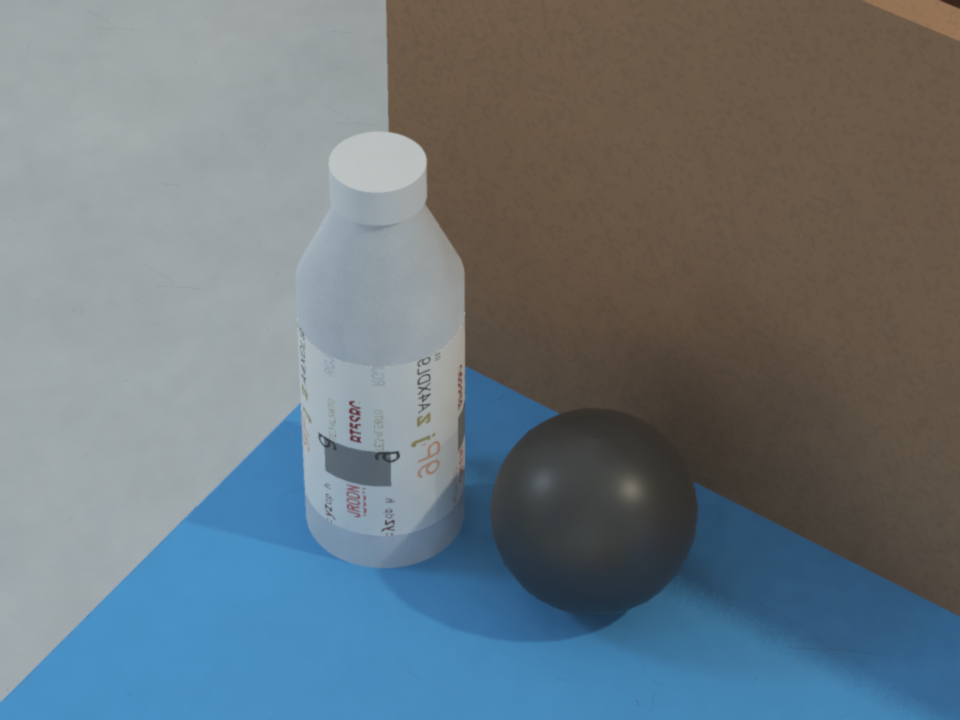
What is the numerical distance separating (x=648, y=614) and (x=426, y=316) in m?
0.130

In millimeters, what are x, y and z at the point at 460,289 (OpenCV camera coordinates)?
(-6, -22, 1039)

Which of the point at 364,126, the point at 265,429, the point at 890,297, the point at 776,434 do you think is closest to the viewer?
the point at 890,297

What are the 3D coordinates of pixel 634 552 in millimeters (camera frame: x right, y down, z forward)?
(48, 60, 1038)

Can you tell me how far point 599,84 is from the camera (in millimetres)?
1047

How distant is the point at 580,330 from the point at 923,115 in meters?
0.189

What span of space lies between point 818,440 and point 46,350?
133.4 centimetres

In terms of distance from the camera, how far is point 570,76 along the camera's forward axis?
3.454ft

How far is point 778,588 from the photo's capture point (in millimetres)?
1088

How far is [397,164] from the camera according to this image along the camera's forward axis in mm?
1014

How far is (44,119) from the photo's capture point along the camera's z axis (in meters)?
2.541

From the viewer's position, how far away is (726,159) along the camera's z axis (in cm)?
103.0

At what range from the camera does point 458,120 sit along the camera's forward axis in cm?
109.9

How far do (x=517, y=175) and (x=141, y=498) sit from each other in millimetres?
1171

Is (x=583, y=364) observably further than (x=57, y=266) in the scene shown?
No

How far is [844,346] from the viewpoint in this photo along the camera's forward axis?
3.421 ft

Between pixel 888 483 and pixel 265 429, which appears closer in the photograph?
pixel 888 483
